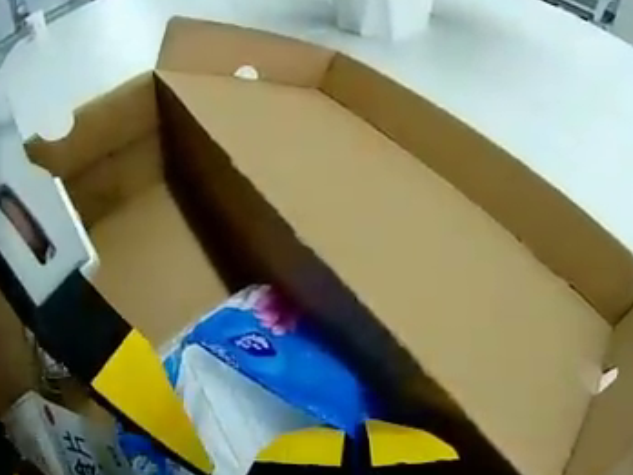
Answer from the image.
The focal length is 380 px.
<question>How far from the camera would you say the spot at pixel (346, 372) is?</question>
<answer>5.1 inches.</answer>
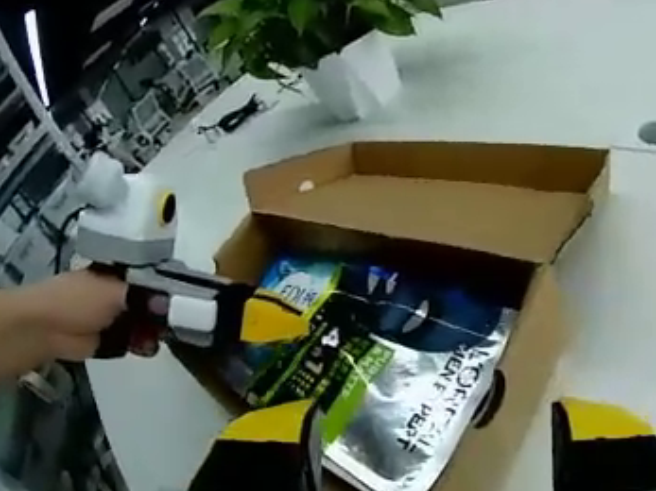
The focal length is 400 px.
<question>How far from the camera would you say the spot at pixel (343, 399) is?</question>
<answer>8.7 inches.</answer>
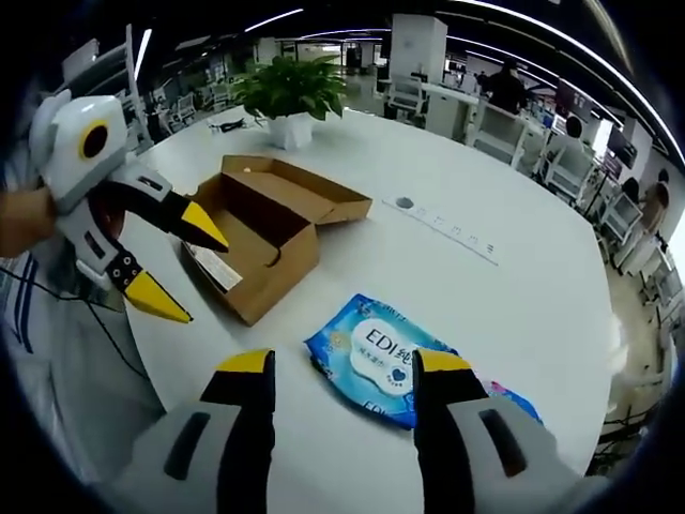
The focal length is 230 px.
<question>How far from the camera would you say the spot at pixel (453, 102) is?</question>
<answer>84.8 inches.</answer>
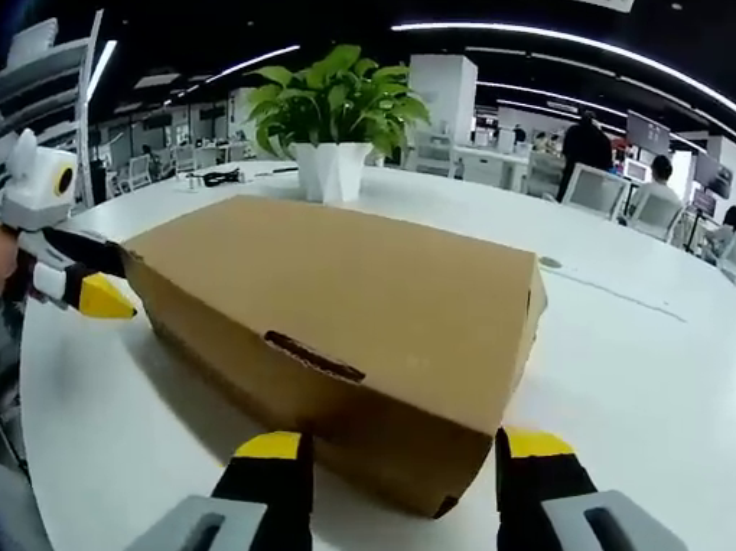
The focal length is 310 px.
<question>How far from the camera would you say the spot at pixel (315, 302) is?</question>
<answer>4.9 inches.</answer>
